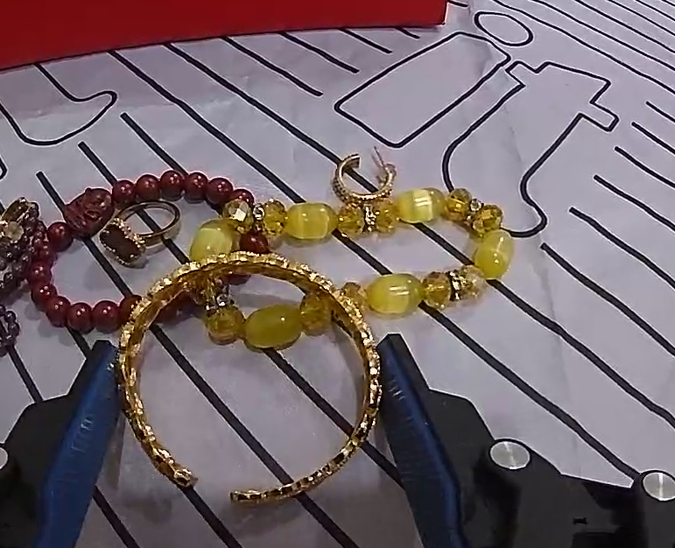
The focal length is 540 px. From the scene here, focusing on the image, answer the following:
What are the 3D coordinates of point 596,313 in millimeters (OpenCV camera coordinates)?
(71, 12, 136)

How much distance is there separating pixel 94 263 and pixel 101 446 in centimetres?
6.9

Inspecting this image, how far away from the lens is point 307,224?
146 mm

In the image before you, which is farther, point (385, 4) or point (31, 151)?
point (385, 4)

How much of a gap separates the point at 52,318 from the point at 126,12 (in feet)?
0.425

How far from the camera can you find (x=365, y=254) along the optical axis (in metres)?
0.149

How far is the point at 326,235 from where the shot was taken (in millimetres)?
148

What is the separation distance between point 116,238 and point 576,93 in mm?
170

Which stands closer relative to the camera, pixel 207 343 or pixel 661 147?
pixel 207 343

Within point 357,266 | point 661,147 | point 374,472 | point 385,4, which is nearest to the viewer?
point 374,472

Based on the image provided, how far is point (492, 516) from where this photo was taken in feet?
0.242

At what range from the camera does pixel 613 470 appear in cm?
11.3

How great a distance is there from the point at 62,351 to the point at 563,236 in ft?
0.472

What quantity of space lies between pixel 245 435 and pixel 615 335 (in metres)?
0.098

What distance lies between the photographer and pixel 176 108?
180mm

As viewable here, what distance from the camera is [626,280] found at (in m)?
0.141

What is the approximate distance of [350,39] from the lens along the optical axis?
0.661 ft

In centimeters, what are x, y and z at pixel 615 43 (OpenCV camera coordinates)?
(13.0, -9.8, 20.6)

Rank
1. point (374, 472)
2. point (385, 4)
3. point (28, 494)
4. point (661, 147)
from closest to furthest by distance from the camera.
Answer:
1. point (28, 494)
2. point (374, 472)
3. point (661, 147)
4. point (385, 4)

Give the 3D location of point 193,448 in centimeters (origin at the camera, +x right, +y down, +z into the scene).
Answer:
(-3.2, 4.1, 11.9)

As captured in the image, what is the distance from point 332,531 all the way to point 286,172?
0.104 metres

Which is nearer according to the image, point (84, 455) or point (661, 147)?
point (84, 455)

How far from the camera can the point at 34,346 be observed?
0.131 meters
